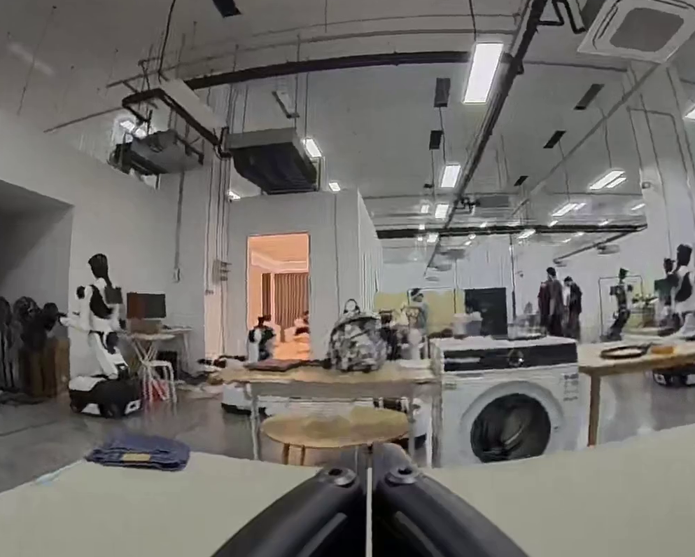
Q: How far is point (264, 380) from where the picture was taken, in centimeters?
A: 165.8 centimeters
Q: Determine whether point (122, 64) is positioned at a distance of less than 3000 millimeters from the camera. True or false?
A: False
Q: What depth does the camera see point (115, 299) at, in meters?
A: 3.492 meters
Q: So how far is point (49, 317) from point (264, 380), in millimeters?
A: 3487 millimeters
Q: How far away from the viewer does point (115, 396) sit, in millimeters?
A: 3185 millimeters
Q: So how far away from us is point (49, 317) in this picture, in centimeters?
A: 358.3 centimeters
